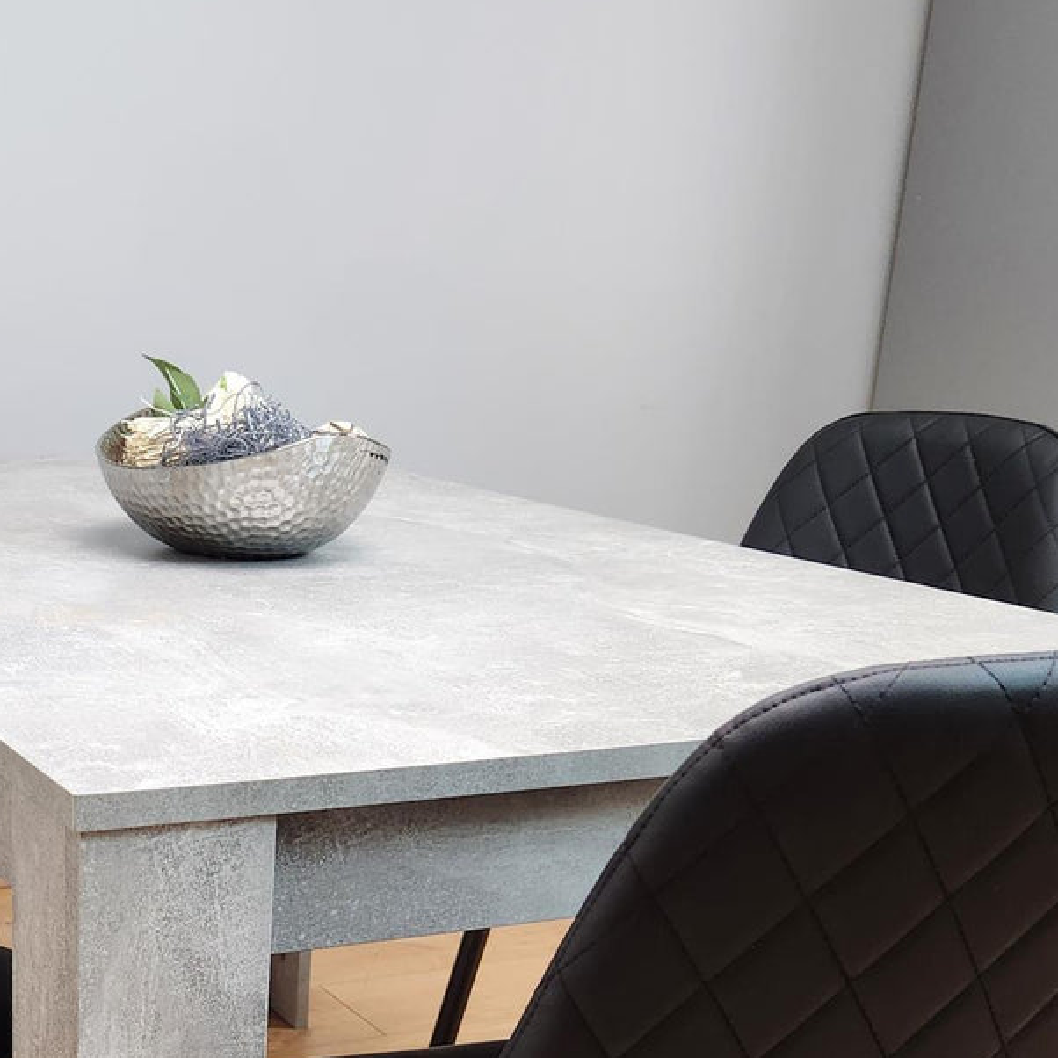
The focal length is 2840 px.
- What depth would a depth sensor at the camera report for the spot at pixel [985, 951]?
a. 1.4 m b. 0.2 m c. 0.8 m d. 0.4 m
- a.
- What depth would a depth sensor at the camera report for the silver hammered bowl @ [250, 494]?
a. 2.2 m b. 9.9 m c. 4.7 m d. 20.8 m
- a.
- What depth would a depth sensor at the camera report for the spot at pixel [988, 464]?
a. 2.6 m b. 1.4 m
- a.
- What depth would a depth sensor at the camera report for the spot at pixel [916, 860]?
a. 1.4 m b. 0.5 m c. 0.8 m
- a.
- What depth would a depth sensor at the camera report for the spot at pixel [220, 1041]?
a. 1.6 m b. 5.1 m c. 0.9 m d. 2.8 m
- a.
